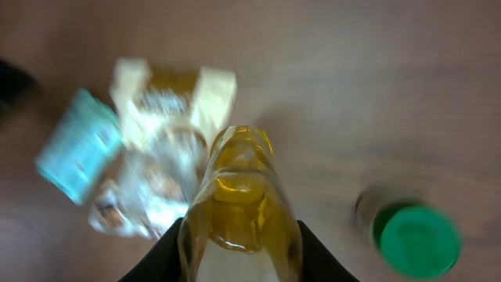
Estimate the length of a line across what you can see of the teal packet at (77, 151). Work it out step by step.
Real size ≈ 12.7 cm
Edges: (56, 185), (107, 106)
Apparent size = sqrt((107 - 56)^2 + (185 - 106)^2) = 94 px
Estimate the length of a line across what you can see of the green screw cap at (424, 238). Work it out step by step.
Real size ≈ 6.1 cm
Edges: (395, 268), (445, 217)
Apparent size = sqrt((445 - 395)^2 + (268 - 217)^2) = 71 px
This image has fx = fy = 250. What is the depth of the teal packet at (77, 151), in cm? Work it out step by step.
Distance = focal length * real size / apparent size = 250 * 12.7 / 94 = 33.8 cm
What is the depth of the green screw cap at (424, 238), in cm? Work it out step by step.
Distance = focal length * real size / apparent size = 250 * 6.1 / 71 = 21.5 cm
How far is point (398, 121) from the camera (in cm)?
29.2
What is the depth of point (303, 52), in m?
0.304
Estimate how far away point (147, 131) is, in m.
0.308
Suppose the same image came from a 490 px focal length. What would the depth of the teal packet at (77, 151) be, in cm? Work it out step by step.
Distance = focal length * real size / apparent size = 490 * 12.7 / 94 = 66.2 cm
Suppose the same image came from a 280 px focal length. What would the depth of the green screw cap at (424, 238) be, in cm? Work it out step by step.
Distance = focal length * real size / apparent size = 280 * 6.1 / 71 = 24.1 cm
